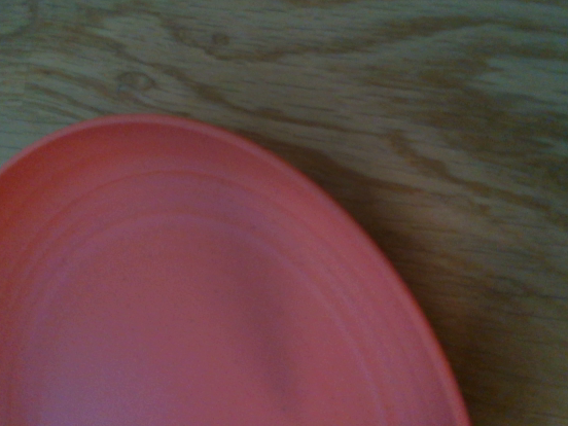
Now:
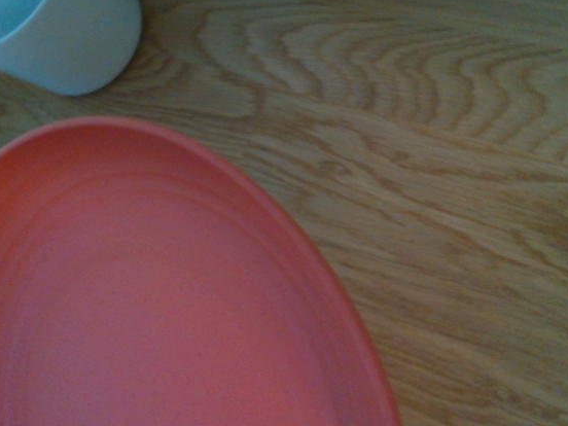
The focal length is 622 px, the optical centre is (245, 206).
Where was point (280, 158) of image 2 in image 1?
[68, 82]
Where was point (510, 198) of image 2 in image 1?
[382, 75]
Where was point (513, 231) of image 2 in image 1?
[392, 132]
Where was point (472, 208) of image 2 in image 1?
[327, 105]
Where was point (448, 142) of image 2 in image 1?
[279, 1]
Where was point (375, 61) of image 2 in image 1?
out of view
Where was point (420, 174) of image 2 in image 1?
[247, 65]
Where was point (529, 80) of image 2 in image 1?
out of view
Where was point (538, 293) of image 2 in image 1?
[443, 235]
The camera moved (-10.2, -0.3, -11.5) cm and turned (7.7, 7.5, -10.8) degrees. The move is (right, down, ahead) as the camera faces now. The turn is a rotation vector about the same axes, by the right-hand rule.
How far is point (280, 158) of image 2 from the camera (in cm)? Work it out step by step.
In image 1: (68, 82)
Lens distortion: small
Without the rotation = (68, 82) rotated by (-7.7, -7.5, 10.8) degrees = (1, 124)
Parallax in x = 1 - 280 = -279 px
Pixels from centre = 1 - 245 = -244 px
Depth = (focal length · move right - pixels from centre · move ahead) / parallax = (622 · (-10.2) - (-244) · (-11.5)) / (-279) = (-6344.4 - 2806) / (-279) = -9150.4 / (-279) = 32.8 cm
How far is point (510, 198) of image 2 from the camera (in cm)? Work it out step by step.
In image 1: (382, 75)
Lens distortion: small
Without the rotation = (382, 75) rotated by (-7.7, -7.5, 10.8) degrees = (311, 181)
Parallax in x = 311 - 510 = -199 px
Pixels from centre = 311 - 245 = 66 px
Depth = (focal length · move right - pixels from centre · move ahead) / parallax = (622 · (-10.2) - 66 · (-11.5)) / (-199) = (-6344.4 - (-759)) / (-199) = -5585.4 / (-199) = 28.1 cm
